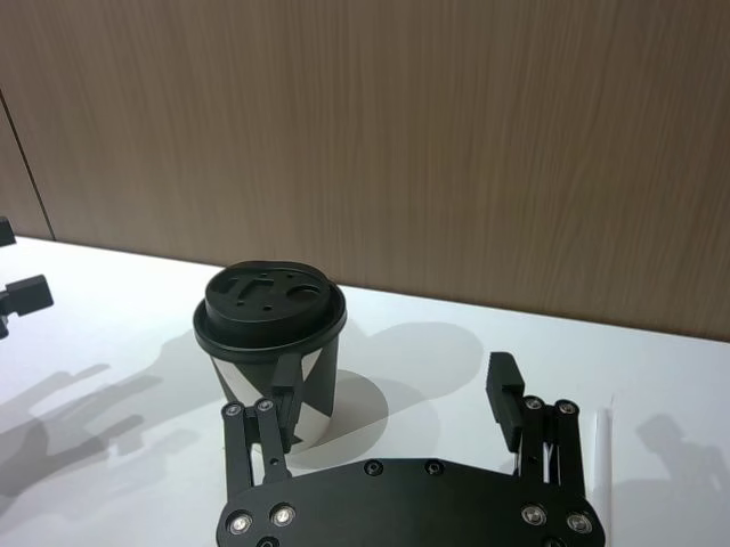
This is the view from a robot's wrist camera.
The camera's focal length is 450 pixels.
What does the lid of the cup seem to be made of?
Black plastic, it seems.

The spot at pixel column 151, row 38 is how far from the camera?
Roughly 41.7 centimetres.

Roughly how far is the thin white straw near column 603, row 456 from the spot at pixel column 80, row 123 in the actual scene?
Roughly 58.5 centimetres.

Guess how far the thin white straw near column 603, row 456 is from the lens.
Roughly 28.3 centimetres.

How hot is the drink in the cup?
I can't tell from the photo how hot it is, or whether there is a drink inside at all.

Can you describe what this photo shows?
A black two-fingered gripper reaches in from the bottom over a white surface, with a lidded cup near its left finger and a thin white stick-like object to its right. Part of another dark device shows at the left edge. A brown wood-grain panel fills the background, and shadows fall across the surface.

